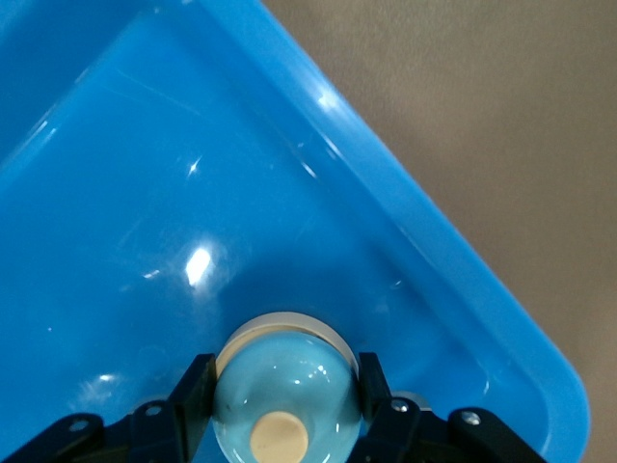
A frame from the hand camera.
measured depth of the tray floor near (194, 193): 16 cm
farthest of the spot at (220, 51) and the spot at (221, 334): the spot at (221, 334)
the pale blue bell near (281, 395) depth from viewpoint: 13 cm
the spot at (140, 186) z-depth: 16 cm
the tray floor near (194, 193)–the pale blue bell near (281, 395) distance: 9 cm
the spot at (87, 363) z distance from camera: 17 cm
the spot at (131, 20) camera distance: 15 cm
